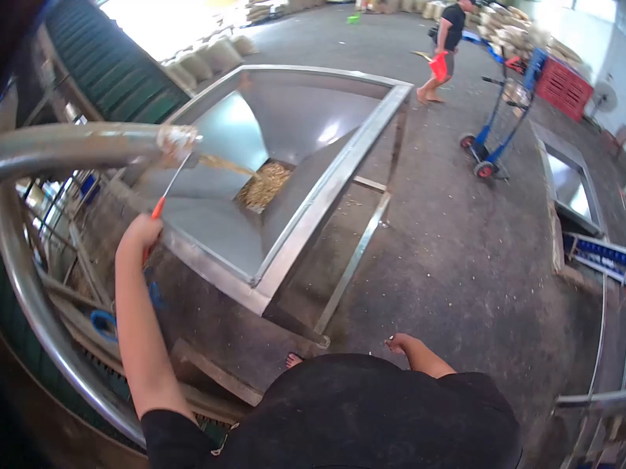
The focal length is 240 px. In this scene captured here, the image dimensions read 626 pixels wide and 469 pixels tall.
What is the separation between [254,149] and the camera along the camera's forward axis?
3.629 feet

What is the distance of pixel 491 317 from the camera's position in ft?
3.840

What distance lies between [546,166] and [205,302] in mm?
3336

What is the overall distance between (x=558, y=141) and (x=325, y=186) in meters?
3.225

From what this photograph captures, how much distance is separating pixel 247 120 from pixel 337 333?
1.268 m

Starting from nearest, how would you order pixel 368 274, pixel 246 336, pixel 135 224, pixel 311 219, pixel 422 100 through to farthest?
pixel 135 224 < pixel 311 219 < pixel 246 336 < pixel 368 274 < pixel 422 100

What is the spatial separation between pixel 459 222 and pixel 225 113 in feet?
5.576

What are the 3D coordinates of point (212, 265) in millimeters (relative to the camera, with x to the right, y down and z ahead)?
(-222, 66, 493)

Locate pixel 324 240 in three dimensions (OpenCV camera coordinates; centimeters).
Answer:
(7.3, 3.7, 157.8)

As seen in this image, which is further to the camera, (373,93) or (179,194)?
(179,194)

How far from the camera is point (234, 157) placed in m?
1.107

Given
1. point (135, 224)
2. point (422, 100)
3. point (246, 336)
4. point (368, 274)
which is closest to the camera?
point (135, 224)

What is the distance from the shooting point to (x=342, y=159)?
57.4 cm

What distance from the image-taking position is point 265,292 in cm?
43.3

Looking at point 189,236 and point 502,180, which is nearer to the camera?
point 189,236

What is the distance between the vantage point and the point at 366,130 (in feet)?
2.053

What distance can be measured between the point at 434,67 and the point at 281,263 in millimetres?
2336

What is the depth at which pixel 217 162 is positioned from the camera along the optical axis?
85.7 centimetres

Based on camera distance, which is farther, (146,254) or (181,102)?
(181,102)

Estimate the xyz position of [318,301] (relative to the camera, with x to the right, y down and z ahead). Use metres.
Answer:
(0.026, 0.403, 1.413)

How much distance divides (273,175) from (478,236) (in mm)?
1451

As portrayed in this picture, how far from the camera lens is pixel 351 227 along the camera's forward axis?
1644 millimetres

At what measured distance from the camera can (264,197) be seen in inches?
43.87
